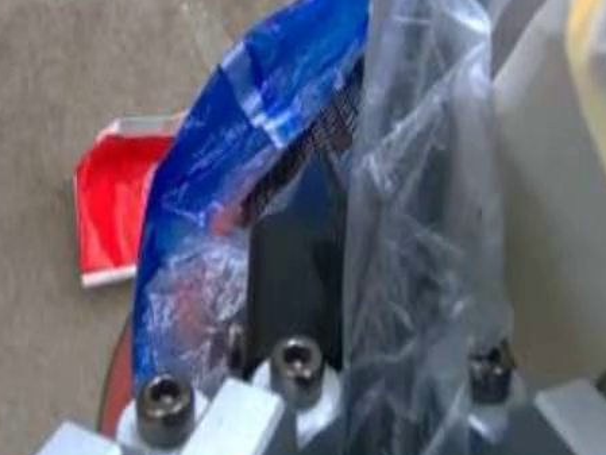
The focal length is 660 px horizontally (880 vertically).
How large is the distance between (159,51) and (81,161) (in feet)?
0.567

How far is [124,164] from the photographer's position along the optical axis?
579 millimetres

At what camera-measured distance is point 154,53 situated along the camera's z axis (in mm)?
698

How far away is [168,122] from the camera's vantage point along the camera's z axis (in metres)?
0.635

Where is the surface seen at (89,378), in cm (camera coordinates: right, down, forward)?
(-17.2, 9.2, 53.9)

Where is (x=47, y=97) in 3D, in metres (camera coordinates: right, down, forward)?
(-0.243, -0.094, 0.626)

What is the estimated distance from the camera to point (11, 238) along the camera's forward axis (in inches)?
21.98

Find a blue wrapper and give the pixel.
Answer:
[261,111]

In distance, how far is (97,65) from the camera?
0.663 meters

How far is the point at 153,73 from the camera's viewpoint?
27.04 inches

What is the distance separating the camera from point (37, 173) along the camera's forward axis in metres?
0.589

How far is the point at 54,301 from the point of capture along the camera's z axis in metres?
0.551

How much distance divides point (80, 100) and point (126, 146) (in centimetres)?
9.4
